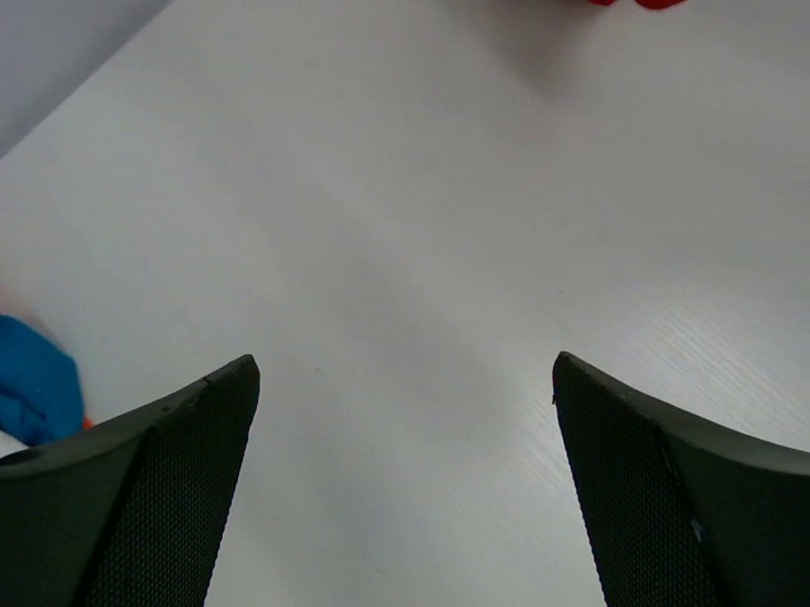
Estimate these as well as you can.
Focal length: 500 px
Along the tool's pointing axis, how far past the tip is the cloth at 41,391 (centimetres)? Just the number.
=> 12.2
left or right for the cloth at 41,391
=> left
